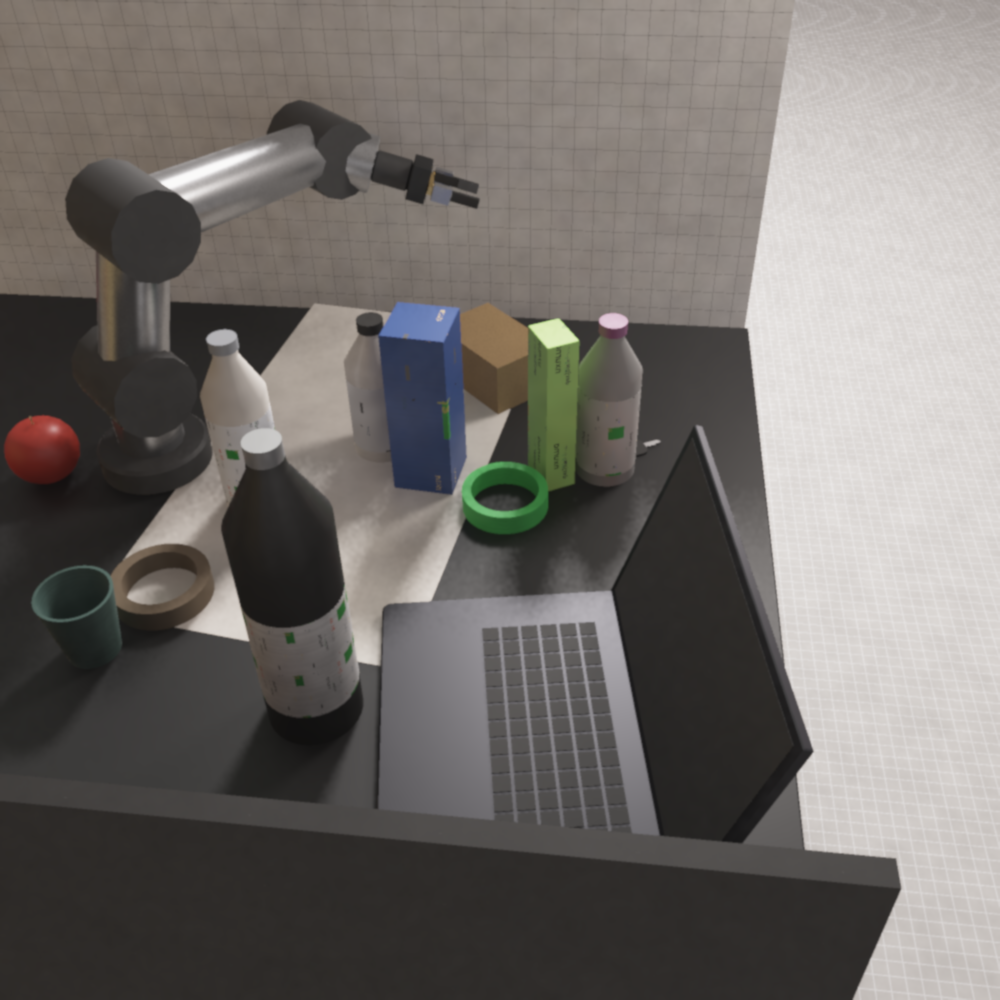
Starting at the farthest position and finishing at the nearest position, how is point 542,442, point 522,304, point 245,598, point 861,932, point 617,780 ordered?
point 522,304 → point 542,442 → point 617,780 → point 245,598 → point 861,932

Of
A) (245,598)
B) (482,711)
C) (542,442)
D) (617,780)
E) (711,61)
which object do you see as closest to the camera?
(245,598)

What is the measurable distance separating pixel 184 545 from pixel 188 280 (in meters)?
0.688

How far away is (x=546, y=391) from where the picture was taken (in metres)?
1.126

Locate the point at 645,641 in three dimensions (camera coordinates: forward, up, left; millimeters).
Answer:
(967, -129, -132)

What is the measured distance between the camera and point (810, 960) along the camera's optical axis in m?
0.701

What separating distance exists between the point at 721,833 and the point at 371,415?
64.1 cm

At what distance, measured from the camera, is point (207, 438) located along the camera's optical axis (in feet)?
4.110

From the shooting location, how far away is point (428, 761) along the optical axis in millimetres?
926

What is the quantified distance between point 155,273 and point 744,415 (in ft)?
2.321

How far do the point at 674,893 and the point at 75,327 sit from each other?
47.49 inches

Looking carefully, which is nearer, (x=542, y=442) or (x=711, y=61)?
(x=542, y=442)

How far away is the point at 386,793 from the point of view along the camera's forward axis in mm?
902

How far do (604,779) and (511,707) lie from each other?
111 millimetres

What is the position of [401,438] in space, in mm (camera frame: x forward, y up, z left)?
(1175, 68, 109)

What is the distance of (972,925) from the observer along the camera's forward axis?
1.531 meters

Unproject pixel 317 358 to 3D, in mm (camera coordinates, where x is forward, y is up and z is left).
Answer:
(1436, 191, 246)

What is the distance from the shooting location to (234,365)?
1.083m

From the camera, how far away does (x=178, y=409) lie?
118.8 centimetres

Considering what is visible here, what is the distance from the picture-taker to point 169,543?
1.126 meters

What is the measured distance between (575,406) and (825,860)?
0.610 metres

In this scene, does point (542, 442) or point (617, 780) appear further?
point (542, 442)
